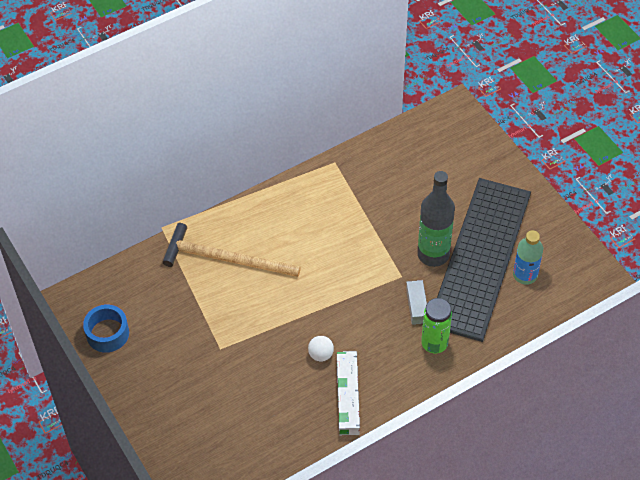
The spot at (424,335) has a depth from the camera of 3.17 m.
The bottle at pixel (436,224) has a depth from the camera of 3.20 m.
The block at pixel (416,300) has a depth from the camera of 3.25 m.
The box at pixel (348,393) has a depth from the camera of 3.12 m.
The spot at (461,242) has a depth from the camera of 3.36 m.
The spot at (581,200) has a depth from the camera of 4.41 m.
